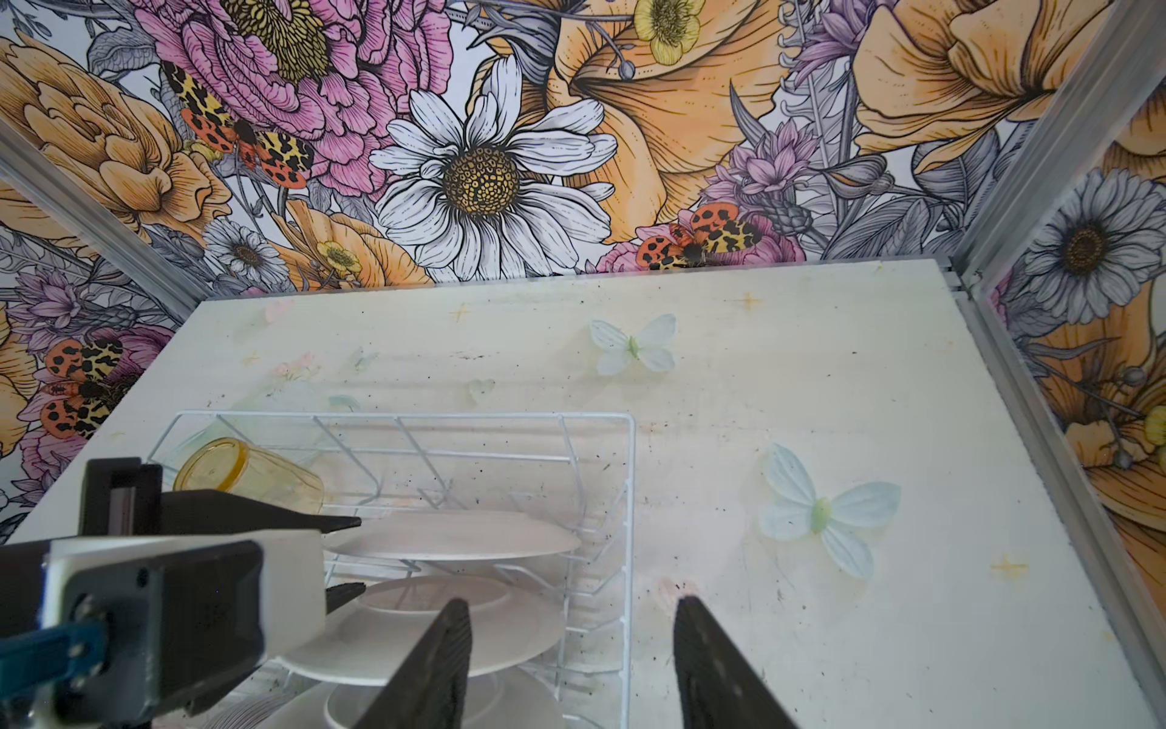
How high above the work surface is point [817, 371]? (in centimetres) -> 0.0cm.
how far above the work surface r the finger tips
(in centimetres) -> 26.8cm.
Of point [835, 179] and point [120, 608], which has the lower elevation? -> Point [835, 179].
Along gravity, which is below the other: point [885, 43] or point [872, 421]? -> Point [872, 421].
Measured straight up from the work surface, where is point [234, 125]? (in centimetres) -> 22.6cm.
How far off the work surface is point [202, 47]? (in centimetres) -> 29.4cm.
